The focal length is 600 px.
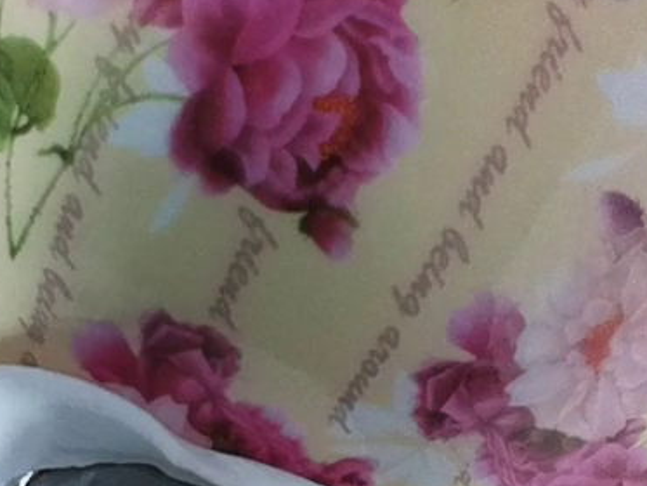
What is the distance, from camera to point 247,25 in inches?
2.44

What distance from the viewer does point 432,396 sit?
0.08 metres

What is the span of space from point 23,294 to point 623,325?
3.26 inches

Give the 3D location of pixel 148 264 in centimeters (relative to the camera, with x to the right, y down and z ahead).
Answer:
(-2.2, 0.3, 7.2)

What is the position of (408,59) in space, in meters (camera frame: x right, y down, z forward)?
(0.009, -0.020, 0.063)

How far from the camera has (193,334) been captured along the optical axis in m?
0.08

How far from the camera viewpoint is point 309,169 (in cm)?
6.8

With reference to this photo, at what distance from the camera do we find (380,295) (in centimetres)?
7.3

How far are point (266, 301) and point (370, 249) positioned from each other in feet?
0.05

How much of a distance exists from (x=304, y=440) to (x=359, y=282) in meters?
0.03

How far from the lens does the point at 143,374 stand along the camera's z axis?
7.9cm

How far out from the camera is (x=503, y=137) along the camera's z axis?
0.07m

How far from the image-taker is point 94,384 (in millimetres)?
80

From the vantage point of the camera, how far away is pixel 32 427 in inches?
2.98

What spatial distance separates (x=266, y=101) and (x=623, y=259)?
49 mm

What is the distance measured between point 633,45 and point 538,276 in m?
0.03

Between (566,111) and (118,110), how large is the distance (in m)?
0.05

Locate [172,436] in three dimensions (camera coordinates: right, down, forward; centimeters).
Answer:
(-2.1, 2.7, 7.7)
